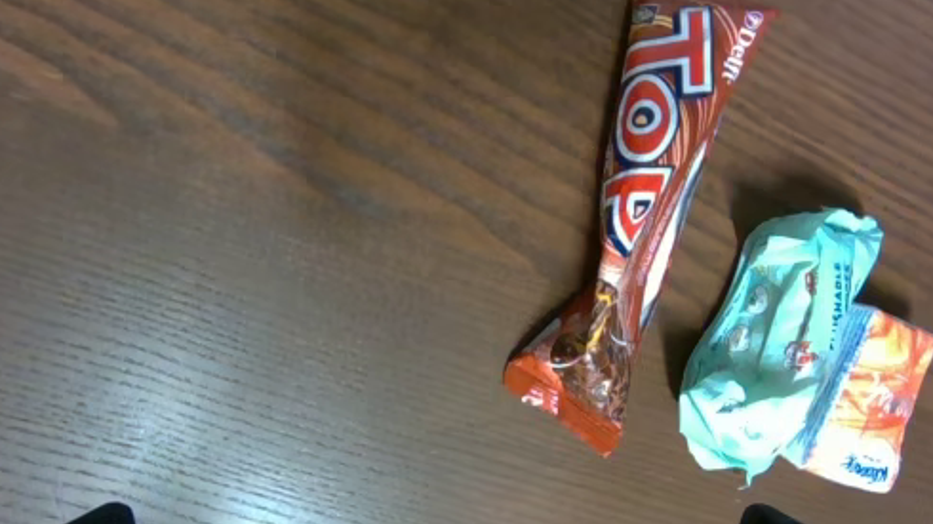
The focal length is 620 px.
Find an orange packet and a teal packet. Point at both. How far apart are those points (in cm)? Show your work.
Orange packet: at (697, 31), depth ≈ 21.5 cm
Teal packet: at (760, 364), depth ≈ 24.5 cm
Difference in the image plane ≈ 12.5 cm
Depth difference = 24.5 - 21.5 = 3.0 cm
Total distance = √(difference in the image plane² + depth difference²) = √(12.5² + 3.0²) = 12.9 cm
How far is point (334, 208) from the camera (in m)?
0.23
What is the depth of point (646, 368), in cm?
27.1
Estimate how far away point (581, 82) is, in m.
0.24
